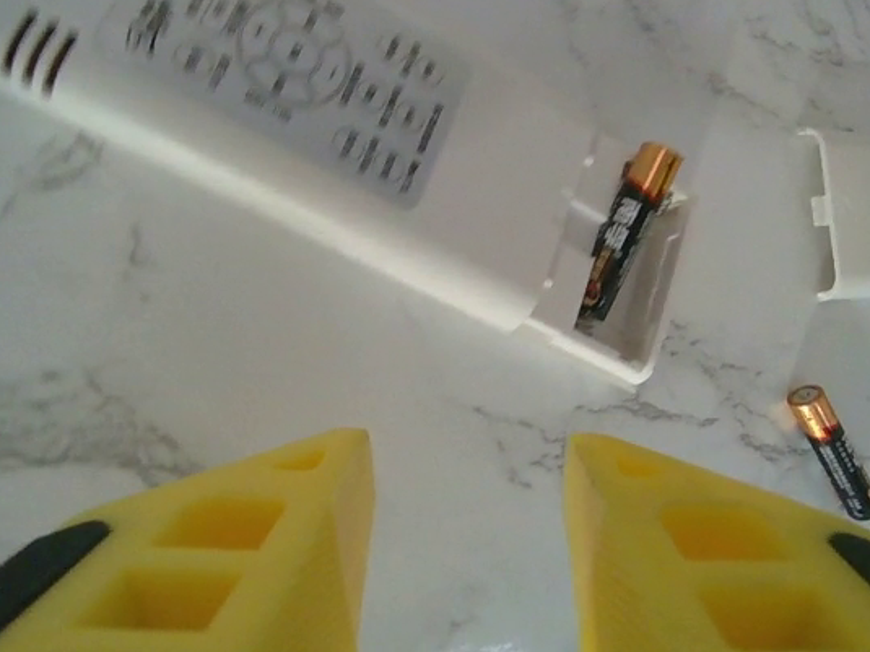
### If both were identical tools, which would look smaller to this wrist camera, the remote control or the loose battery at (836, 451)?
the loose battery

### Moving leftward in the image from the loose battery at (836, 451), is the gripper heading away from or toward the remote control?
toward

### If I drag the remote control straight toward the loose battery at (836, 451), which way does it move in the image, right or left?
right

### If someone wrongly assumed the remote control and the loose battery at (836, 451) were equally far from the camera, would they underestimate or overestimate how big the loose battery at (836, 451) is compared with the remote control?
underestimate

